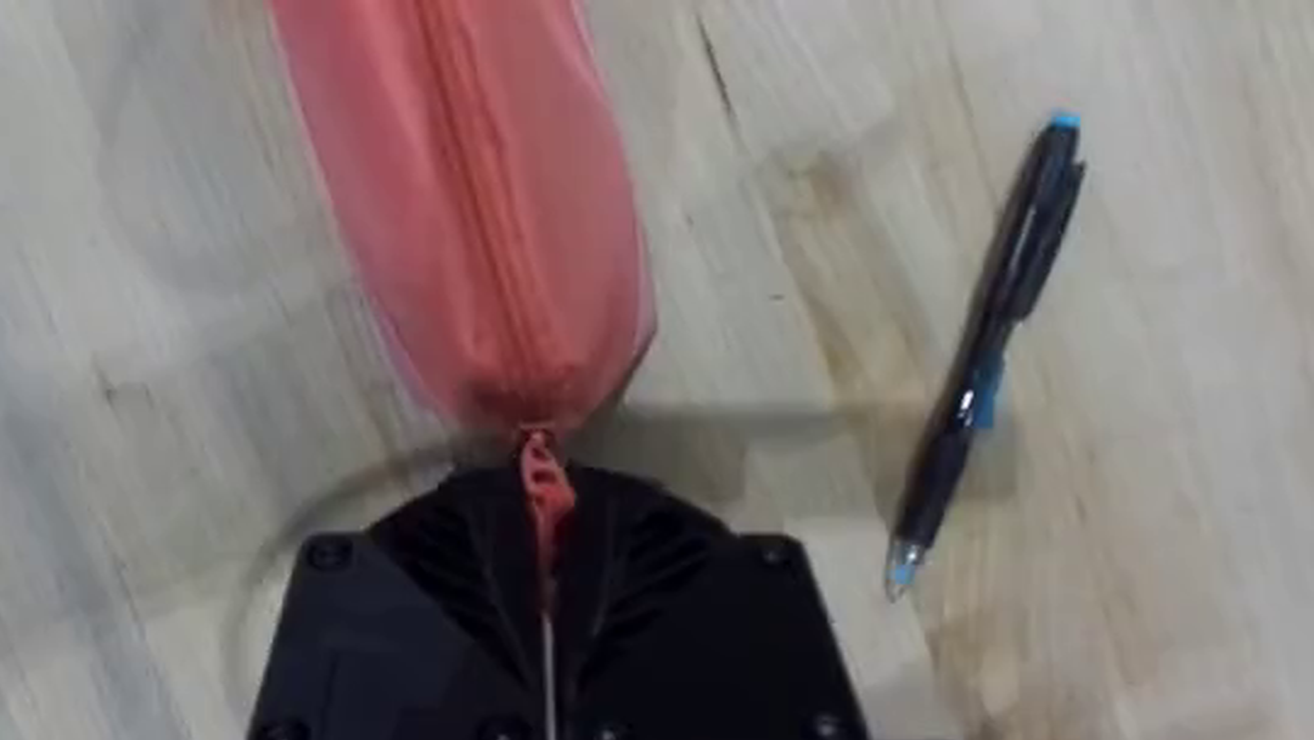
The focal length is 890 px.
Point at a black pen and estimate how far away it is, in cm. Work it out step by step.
Location: (1040, 205)
Opposite edges: (895, 600), (1073, 116)
Size in pixels = sqrt((1073 - 895)^2 + (600 - 116)^2) = 516 px
Physical size: about 14.9 cm
Distance = focal length * physical size / size in pixels = 890 * 14.9 / 516 = 25.7 cm
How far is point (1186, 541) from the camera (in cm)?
26.8
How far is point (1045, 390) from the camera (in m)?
0.27
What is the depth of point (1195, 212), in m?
0.26
